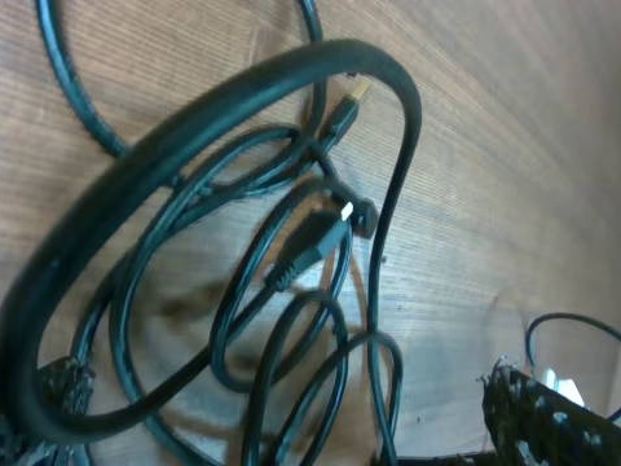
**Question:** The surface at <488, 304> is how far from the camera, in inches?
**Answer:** Close to 14.0 in.

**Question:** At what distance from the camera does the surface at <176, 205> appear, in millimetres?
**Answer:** That's 141 mm.

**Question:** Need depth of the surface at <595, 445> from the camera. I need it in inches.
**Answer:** The depth is 2.6 in.

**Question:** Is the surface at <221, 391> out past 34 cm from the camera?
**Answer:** no

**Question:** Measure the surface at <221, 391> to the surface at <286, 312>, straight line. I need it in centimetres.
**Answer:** My estimate is 4.4 cm.

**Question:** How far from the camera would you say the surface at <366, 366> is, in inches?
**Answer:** Roughly 9.6 in.

